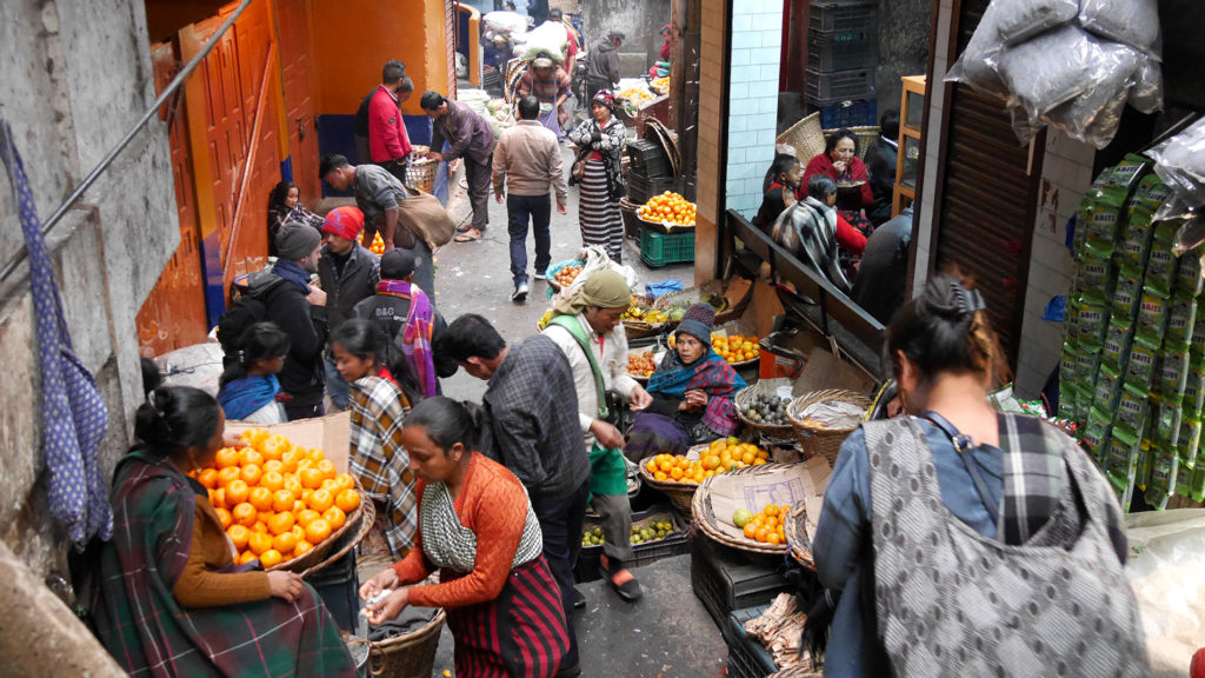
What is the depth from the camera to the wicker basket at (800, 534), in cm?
502.3
